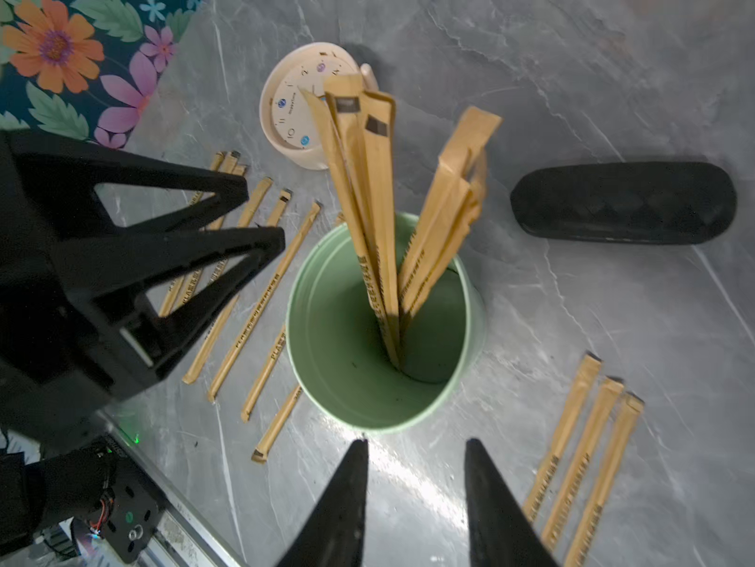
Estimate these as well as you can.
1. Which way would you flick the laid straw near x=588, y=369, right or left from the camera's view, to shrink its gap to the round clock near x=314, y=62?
left
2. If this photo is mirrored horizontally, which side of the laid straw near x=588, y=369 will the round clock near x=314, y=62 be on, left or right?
right
